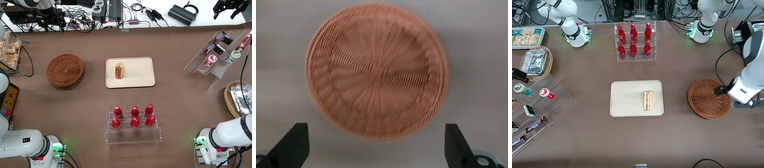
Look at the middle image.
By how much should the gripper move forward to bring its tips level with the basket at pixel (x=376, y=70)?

~348 millimeters

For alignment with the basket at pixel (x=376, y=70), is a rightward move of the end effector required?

nope

